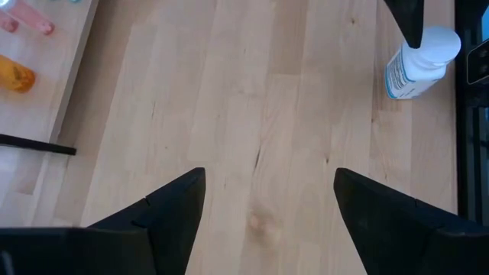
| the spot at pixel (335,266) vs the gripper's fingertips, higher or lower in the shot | lower |
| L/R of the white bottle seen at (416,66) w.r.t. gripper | right |
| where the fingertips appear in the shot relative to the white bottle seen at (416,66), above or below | below |
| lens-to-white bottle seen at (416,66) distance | 24.6 centimeters |
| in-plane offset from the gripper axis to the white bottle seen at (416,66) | 16.0 centimeters to the right, 4.1 centimeters up |
